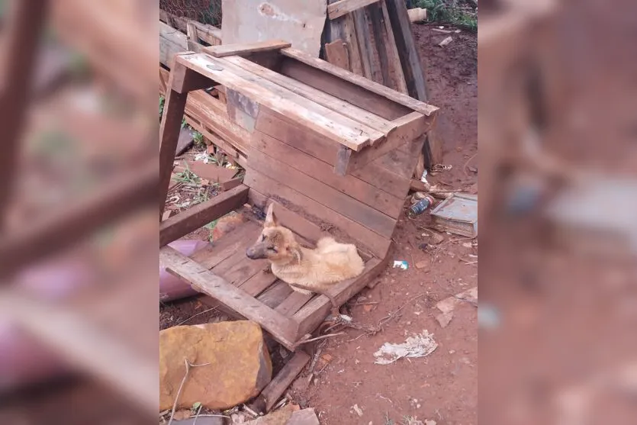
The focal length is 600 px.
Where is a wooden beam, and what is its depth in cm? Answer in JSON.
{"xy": [360, 81], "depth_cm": 278.8}
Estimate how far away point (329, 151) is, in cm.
303.9
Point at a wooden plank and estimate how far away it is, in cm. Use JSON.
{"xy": [275, 100], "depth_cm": 238.7}
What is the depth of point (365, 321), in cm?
279.4
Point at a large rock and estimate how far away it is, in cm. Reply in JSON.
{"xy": [222, 369], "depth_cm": 249.7}
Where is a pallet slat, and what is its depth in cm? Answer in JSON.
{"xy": [228, 295], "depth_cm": 261.4}
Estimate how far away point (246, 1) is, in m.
3.437
